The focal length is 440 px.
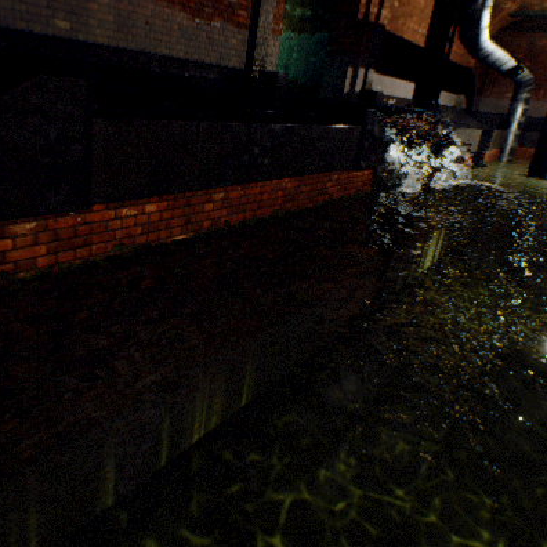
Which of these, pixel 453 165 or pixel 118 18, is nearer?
pixel 118 18

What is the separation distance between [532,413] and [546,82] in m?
18.2

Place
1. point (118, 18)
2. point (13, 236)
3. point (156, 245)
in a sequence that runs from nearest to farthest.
point (13, 236) < point (156, 245) < point (118, 18)

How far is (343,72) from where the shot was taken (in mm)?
11138

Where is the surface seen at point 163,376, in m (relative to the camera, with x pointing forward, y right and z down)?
(5.08, -1.30, 1.16)

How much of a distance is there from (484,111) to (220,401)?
2293 centimetres

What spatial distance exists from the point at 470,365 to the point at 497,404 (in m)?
1.13

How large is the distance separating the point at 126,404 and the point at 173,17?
5.34m

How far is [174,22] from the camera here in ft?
20.0

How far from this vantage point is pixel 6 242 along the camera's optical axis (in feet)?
9.69

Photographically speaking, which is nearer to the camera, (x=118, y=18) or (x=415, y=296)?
(x=118, y=18)

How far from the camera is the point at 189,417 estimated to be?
19.2 ft

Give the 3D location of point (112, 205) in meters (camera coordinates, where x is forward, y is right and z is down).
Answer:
(3.63, -1.41, -0.60)

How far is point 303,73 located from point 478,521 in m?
10.9

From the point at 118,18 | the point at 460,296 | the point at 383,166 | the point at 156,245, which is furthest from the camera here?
the point at 460,296

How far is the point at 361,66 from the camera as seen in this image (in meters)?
11.3

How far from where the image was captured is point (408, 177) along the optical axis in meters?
10.3

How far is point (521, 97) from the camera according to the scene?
705 inches

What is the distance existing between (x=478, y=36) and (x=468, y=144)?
4.18 m

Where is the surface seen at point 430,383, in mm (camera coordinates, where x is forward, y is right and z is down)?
(10021, 3155, 2222)

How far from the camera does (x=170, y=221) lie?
4.30m

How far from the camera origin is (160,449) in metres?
5.53

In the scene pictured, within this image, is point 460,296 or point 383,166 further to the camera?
point 460,296
